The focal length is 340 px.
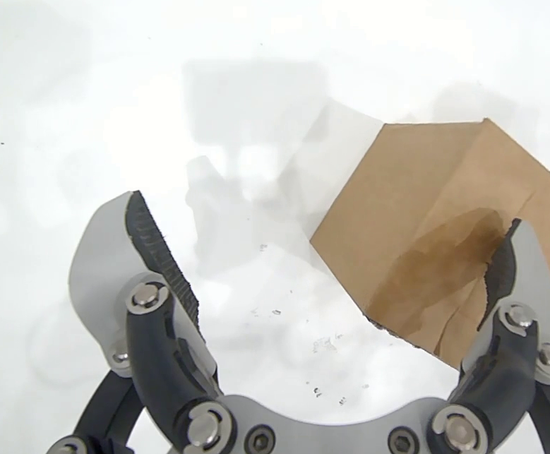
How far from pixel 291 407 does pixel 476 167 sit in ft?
0.621

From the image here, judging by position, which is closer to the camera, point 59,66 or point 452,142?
point 452,142

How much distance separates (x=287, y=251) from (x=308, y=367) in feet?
0.263

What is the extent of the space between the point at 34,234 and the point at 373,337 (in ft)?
0.631

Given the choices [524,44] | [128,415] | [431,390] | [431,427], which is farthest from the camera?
[431,390]

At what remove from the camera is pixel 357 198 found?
0.532 feet

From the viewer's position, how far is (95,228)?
0.097m

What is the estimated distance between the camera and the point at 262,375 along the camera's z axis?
21.2 centimetres

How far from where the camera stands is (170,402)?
0.068 meters

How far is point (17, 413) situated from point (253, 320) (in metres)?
0.134

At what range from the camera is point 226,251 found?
185 mm

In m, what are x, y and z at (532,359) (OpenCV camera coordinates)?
(0.057, 0.030, 0.068)

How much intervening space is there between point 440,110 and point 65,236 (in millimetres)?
204

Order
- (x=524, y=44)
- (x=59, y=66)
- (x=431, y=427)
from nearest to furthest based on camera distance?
(x=431, y=427) → (x=59, y=66) → (x=524, y=44)

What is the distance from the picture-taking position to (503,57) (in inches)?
6.86

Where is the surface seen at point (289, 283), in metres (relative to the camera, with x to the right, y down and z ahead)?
(0.009, 0.032, 0.196)

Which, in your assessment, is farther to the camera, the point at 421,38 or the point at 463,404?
the point at 421,38

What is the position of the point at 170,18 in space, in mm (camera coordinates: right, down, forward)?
(-47, -92, 150)

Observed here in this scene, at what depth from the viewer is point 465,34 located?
0.168m

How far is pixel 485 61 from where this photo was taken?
0.173 meters

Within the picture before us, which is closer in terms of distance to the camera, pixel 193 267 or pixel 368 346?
pixel 193 267

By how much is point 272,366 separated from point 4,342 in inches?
5.43

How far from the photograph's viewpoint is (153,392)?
0.070m
